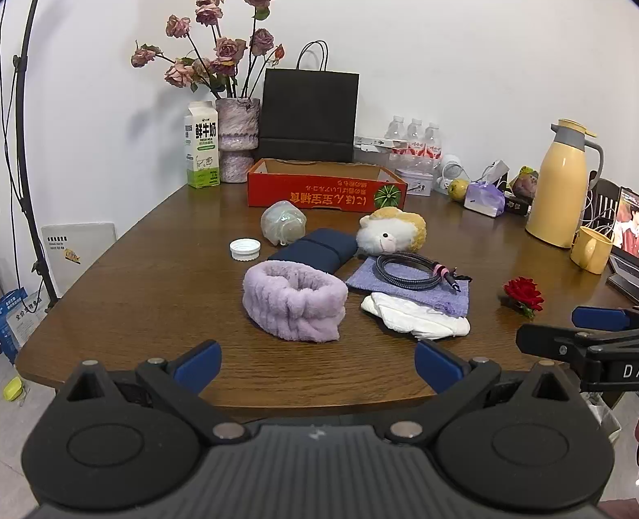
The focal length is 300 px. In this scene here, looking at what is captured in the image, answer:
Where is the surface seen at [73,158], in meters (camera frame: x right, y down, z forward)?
(-0.908, -0.383, 0.803)

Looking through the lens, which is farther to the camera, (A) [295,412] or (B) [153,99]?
(B) [153,99]

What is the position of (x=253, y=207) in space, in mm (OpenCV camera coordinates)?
(-136, -110, 617)

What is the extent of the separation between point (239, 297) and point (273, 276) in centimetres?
6.5

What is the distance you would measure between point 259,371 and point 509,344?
0.258m

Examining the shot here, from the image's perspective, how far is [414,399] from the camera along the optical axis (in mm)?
216

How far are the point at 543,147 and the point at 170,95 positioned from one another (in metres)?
1.389

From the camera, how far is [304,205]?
62.0 cm

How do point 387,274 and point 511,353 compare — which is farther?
point 387,274

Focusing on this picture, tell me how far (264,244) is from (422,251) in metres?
0.250

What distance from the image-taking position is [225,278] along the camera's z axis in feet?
1.174

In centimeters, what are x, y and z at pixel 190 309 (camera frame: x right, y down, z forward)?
(-13.5, 5.2, 29.7)

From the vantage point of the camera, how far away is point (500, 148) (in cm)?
93.1

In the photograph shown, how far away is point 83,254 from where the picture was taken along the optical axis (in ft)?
3.148

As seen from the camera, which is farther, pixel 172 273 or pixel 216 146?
pixel 216 146

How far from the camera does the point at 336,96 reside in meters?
0.736

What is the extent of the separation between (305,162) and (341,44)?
412mm

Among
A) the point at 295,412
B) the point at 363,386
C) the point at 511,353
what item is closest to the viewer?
the point at 295,412

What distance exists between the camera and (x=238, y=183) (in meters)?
0.821

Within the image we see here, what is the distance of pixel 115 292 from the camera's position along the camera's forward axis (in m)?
0.308

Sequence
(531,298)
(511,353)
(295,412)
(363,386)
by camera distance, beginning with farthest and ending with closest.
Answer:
(531,298)
(511,353)
(363,386)
(295,412)

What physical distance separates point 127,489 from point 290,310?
21.1 centimetres

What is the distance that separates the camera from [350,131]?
779mm
